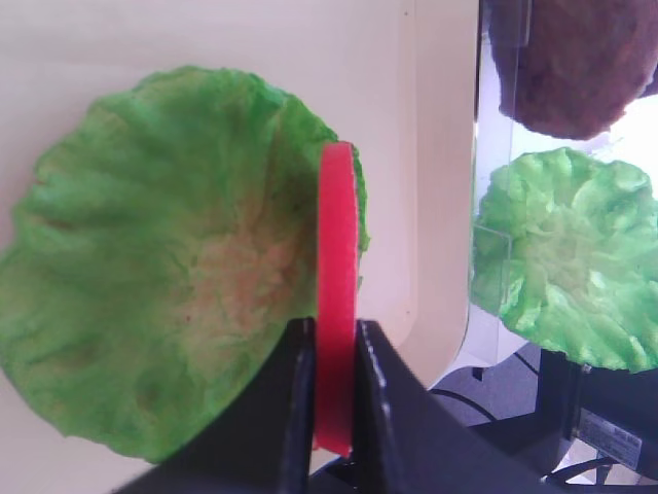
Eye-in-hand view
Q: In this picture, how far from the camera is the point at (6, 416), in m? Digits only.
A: 0.149
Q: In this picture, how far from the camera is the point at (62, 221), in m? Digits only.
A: 0.123
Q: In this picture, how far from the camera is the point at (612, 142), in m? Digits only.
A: 0.334
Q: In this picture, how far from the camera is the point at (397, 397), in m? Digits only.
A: 0.082
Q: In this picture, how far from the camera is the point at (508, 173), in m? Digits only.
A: 0.254
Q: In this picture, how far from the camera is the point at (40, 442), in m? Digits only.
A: 0.158
